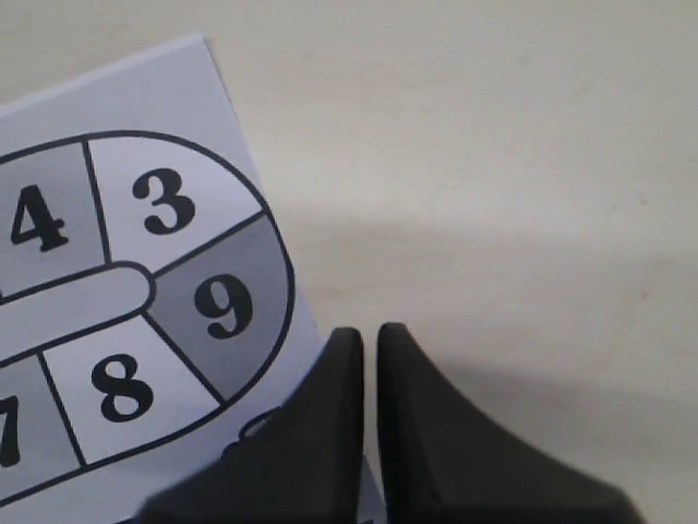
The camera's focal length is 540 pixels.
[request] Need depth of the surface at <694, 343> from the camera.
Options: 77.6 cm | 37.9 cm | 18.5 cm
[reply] 18.5 cm
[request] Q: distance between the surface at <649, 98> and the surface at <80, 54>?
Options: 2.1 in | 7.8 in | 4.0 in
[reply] 7.8 in
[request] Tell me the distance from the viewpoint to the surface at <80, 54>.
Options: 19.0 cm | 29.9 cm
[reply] 19.0 cm
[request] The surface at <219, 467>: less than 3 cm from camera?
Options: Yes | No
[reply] No
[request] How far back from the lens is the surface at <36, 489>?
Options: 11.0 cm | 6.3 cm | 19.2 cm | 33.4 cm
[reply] 19.2 cm
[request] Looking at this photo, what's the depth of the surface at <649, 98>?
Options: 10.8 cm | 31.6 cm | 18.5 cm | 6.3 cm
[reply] 18.5 cm
